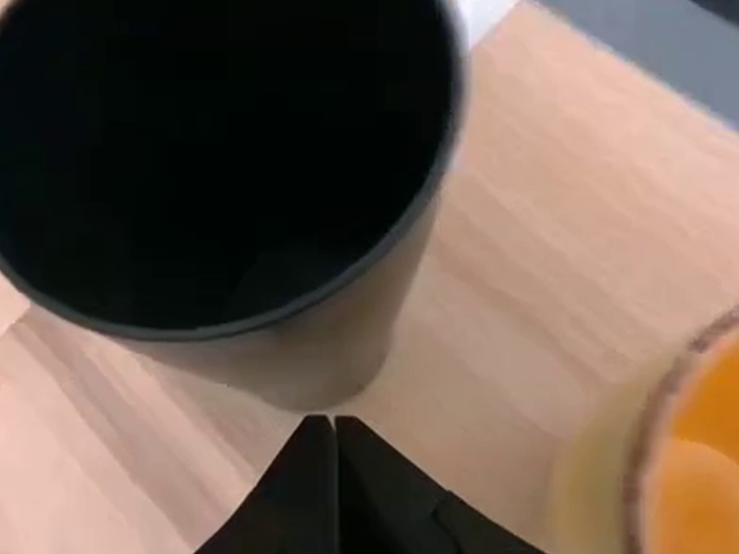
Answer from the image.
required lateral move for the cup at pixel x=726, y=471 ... right
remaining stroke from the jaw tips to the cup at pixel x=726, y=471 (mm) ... 47
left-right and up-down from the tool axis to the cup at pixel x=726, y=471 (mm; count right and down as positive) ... (111, 38)
